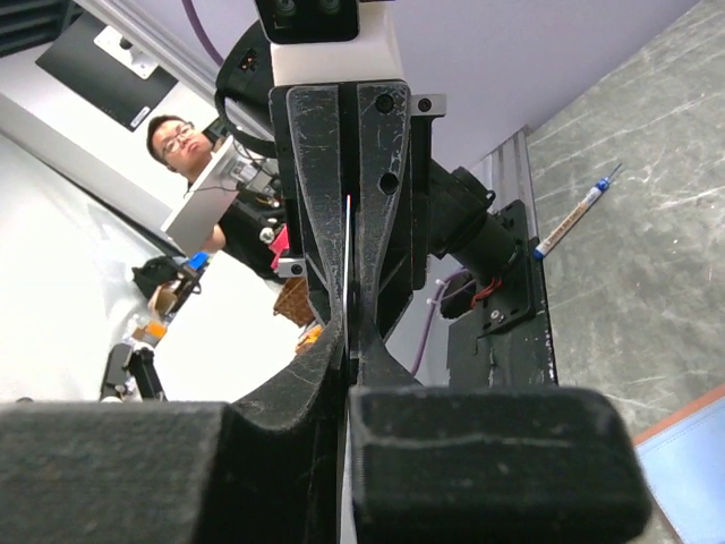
The Euclidean distance from the pen at (577,214) to pixel (85,292) measures 305 centimetres.
Along the camera's viewing axis, pixel (433,486) is 3 centimetres out.
The pen at (577,214) sits 46 centimetres from the camera.
The direct distance between pixel (40,126) and pixel (545,185) works out to 351 centimetres.
Pixel (85,292) is at a depth of 276 centimetres.
Looking through the camera, pixel (545,185) is about 56 centimetres away.
The distance between the lens and pixel (188,75) is 71 centimetres.
In this image, the depth of pixel (417,342) is roughly 57 centimetres.
